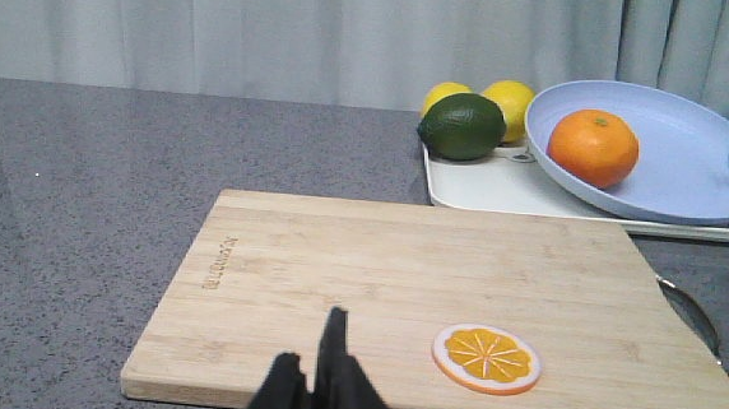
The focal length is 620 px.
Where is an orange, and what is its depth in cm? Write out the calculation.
Position in the image: (591, 144)
Endpoints: (559, 122), (632, 168)
Size in pixels = sqrt((632 - 559)^2 + (168 - 122)^2) = 86 px
Actual size ≈ 7.7 cm
Depth = focal length * actual size / size in pixels = 620 * 7.7 / 86 = 55.5 cm
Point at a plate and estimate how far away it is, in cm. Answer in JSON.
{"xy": [676, 184], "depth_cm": 62.1}
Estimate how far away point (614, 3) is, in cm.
70.9
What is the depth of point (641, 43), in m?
0.738
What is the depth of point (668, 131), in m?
0.669
